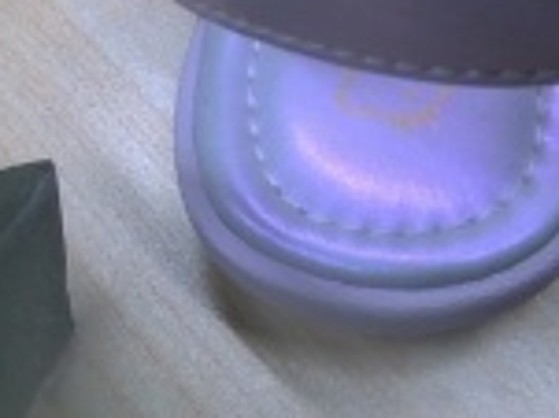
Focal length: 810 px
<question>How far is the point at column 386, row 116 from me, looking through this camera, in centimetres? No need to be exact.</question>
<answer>10 centimetres</answer>
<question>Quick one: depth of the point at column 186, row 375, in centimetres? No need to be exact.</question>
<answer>10 centimetres</answer>
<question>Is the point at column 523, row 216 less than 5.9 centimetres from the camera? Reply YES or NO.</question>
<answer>NO</answer>
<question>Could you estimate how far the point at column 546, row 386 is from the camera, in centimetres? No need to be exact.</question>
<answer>10 centimetres</answer>
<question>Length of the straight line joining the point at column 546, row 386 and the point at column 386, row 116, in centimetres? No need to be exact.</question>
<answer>4 centimetres</answer>
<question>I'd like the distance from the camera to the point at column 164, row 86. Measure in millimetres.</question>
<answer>119 millimetres</answer>
